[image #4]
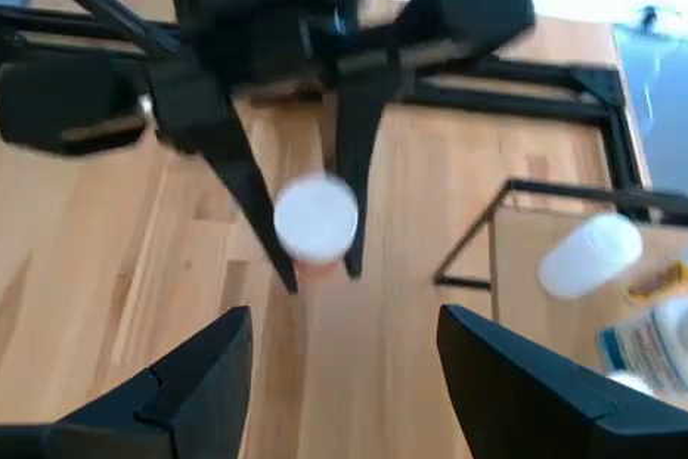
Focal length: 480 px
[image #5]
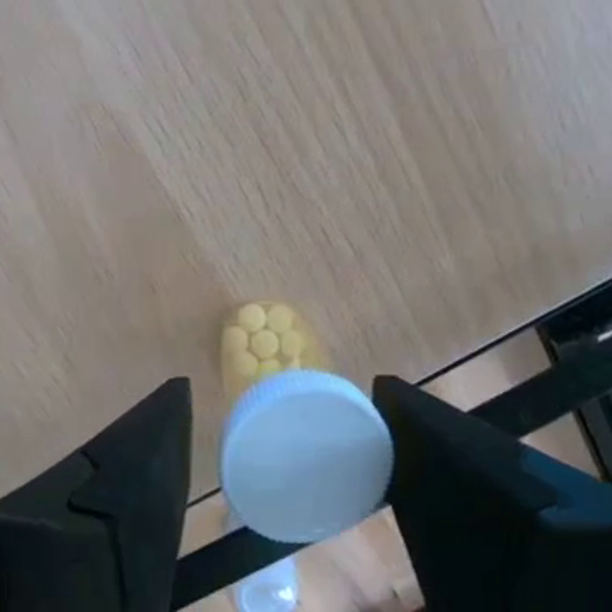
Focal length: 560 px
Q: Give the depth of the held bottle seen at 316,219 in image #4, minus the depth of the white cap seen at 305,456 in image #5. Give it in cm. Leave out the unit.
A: 7.7
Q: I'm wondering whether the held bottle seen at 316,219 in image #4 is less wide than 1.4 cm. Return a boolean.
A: false
